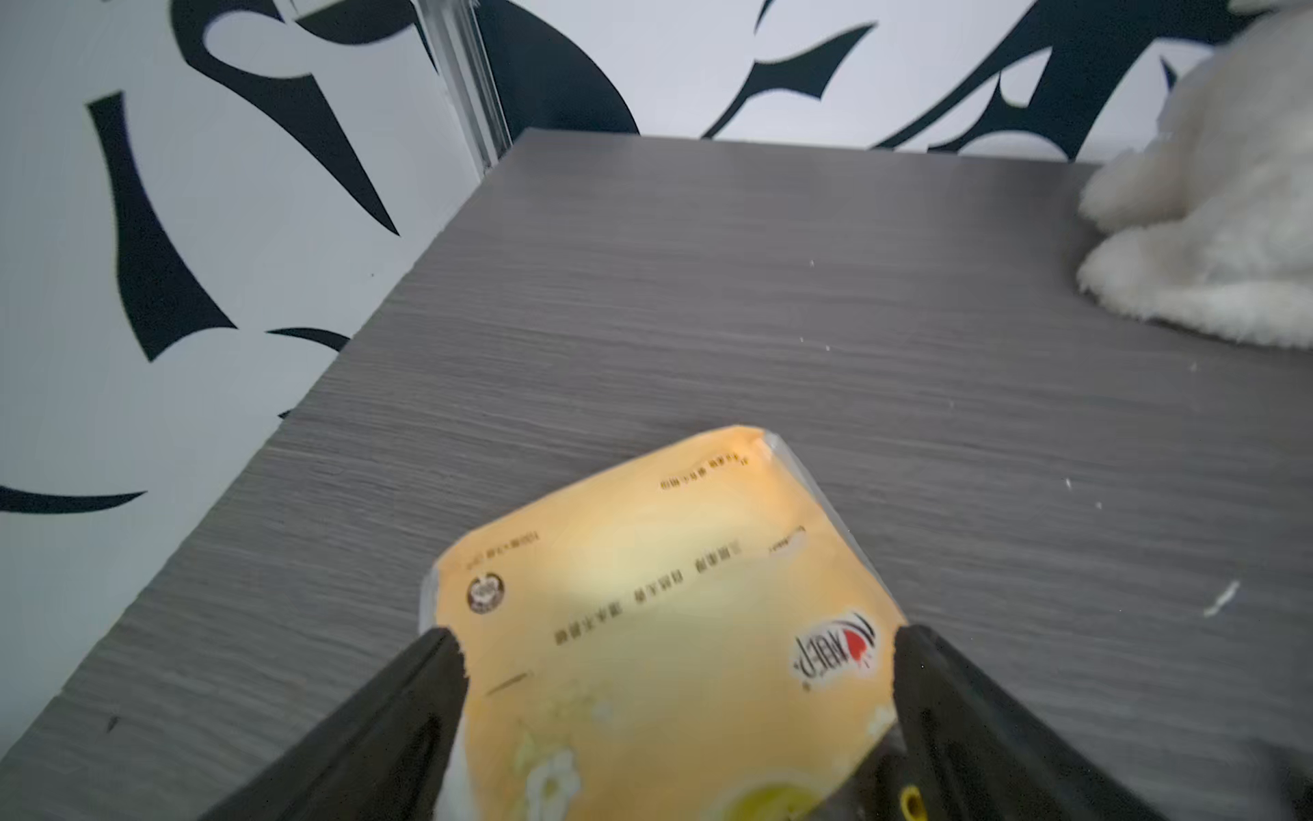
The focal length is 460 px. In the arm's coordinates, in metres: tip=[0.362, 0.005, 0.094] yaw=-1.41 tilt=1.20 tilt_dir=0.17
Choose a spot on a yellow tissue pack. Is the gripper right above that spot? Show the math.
Yellow tissue pack: pixel (672, 617)
Where the gripper would land: (673, 693)
Offset right in the image ≈ 0.000 m
Offset up in the image ≈ 0.018 m
Image right, in the arm's axes = (cos(yaw), sin(yaw)) = (cos(-1.41), sin(-1.41)) = (0.160, -0.987)
Image up, in the arm's axes = (-sin(yaw), cos(yaw)) = (0.987, 0.160)
Move = offset right × image right + offset up × image up = 0.000 × (0.160, -0.987) + 0.018 × (0.987, 0.160) = (0.018, 0.003) m
New position = tip + move = (0.362, 0.005) + (0.018, 0.003) = (0.380, 0.008) m
Length of the move = √(0.018² + 0.003²) = 0.018 m
Lined up (within 0.02 m)? 0.018 < 0.02, so yes
